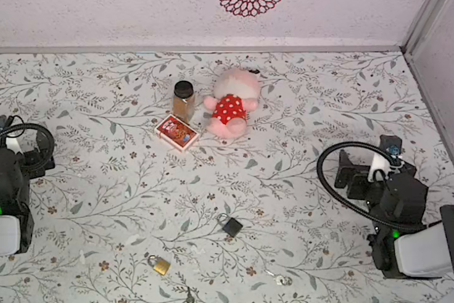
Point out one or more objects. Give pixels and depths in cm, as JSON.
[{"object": "amber spice jar black lid", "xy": [183, 99], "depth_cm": 102.2}, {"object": "red playing card box", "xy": [174, 129], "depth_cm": 105.1}, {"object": "pink plush toy red dress", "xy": [237, 93], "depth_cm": 106.3}, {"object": "small brass padlock", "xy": [161, 265], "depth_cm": 86.2}]
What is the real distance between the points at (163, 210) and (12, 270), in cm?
30.9
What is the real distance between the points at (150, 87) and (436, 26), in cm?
75.0
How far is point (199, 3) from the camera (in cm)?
118.1
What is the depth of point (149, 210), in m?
0.942
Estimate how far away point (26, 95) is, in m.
1.144
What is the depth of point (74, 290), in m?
0.843
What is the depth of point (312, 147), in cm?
104.7
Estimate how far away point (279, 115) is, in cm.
110.4
